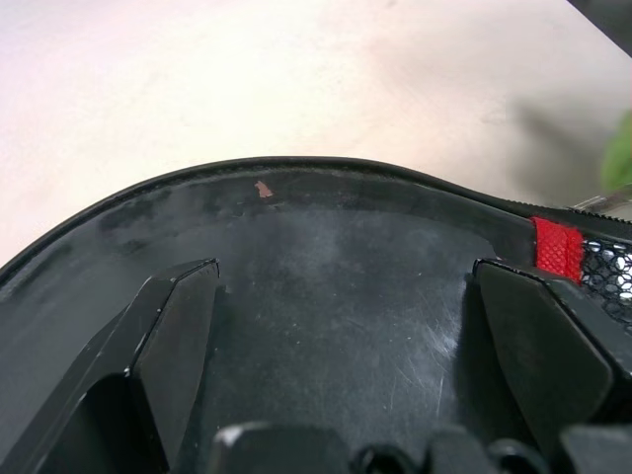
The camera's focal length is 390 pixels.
Q: Does pixel (501,420) appear deeper in the image than pixel (284,71)? Answer yes or no.
A: no
Q: Does pixel (597,417) appear deeper in the image than pixel (122,197)? Answer yes or no.
A: no
Q: Does pixel (188,280) appear deeper in the image than pixel (492,202)? Answer yes or no.
A: no
Q: Under 5.3 centimetres from the camera, pixel (316,345)? Answer yes or no.
A: no
Q: Find the real distance, not the image one, between pixel (597,417) and pixel (492,202). In centimetres, please.
A: 6.5 centimetres
